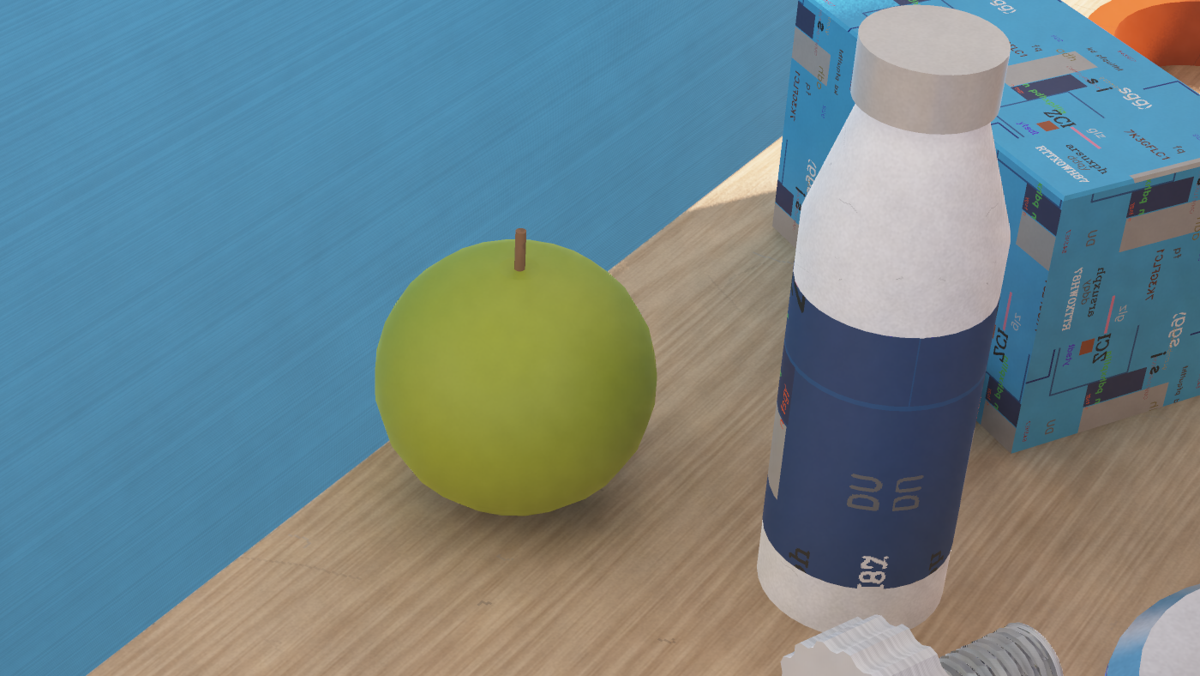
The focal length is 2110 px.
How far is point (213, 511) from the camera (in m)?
1.063
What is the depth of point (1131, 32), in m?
0.700
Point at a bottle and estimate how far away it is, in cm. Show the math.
Pixel: (889, 327)
Edge pixels: (788, 306), (992, 333)
Apparent span = √((992 − 788)² + (333 − 306)²) = 206 px
True span ≈ 4.3 cm
Depth = focal length × true span ÷ apparent span = 2110 × 4.3 ÷ 206 = 44.0 cm
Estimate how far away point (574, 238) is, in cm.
128.2
